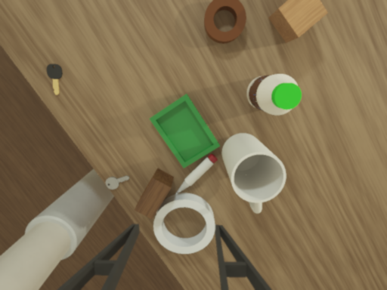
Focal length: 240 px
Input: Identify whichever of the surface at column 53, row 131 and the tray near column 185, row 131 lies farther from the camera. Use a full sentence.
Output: Comparing the surface at column 53, row 131 with the tray near column 185, row 131, the object at greater depth is the surface at column 53, row 131.
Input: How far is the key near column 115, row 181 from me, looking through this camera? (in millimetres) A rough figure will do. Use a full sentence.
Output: Seen from the camera, the key near column 115, row 181 lies at a depth of 406 mm.
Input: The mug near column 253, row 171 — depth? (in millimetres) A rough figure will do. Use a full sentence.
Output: The image puts the mug near column 253, row 171 at a depth of 383 mm.
